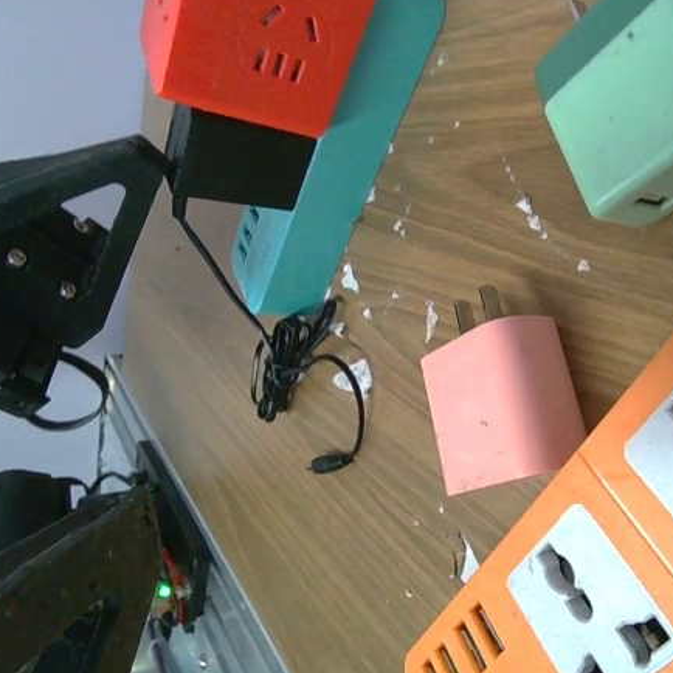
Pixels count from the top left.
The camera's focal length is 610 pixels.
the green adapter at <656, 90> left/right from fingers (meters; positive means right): 0.047
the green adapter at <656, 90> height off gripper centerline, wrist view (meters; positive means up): 0.059
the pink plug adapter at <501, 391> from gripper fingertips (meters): 0.067
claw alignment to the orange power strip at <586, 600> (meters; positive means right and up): [0.036, -0.045]
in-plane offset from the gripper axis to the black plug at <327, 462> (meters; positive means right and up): [-0.045, -0.110]
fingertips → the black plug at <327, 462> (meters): 0.189
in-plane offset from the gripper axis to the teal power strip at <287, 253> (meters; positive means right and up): [-0.061, -0.021]
